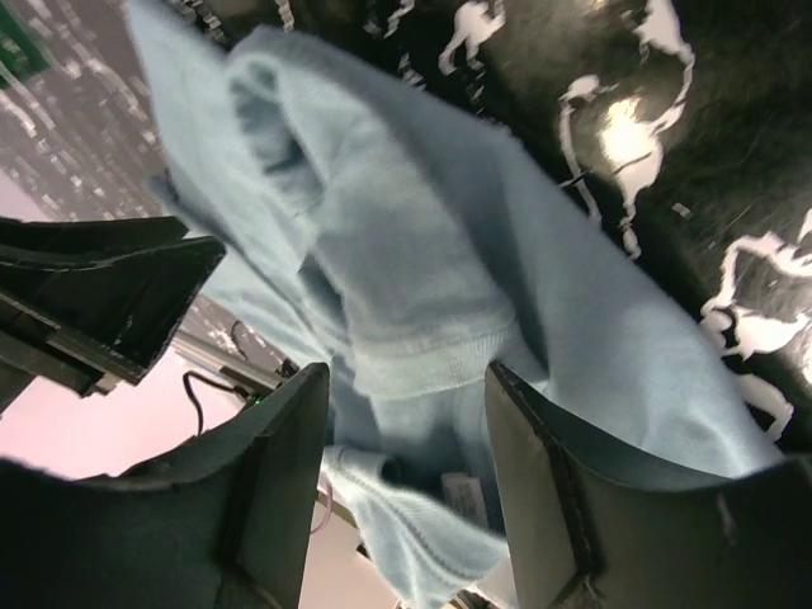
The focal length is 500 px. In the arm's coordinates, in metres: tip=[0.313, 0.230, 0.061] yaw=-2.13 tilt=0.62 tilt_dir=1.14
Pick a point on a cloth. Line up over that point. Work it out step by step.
Cloth: pixel (407, 254)
Where the gripper would land: (419, 356)
Offset right in the picture ~ -0.015 m
Offset up in the picture ~ 0.022 m
Picture right, in the arm's axes = (cos(yaw), sin(yaw)) = (cos(-2.13), sin(-2.13)) = (-0.531, -0.848)
Picture up, in the arm's axes = (-sin(yaw), cos(yaw)) = (0.848, -0.531)
Move = offset right * picture right + offset up * picture up = -0.015 * (-0.531, -0.848) + 0.022 * (0.848, -0.531) = (0.027, 0.001) m
Goal = tip + move = (0.313, 0.230) + (0.027, 0.001) = (0.340, 0.231) m
Distance to move = sqrt(0.027**2 + 0.001**2) = 0.027 m
Lined up to begin with (within 0.02 m)? 0.027 >= 0.02, so no
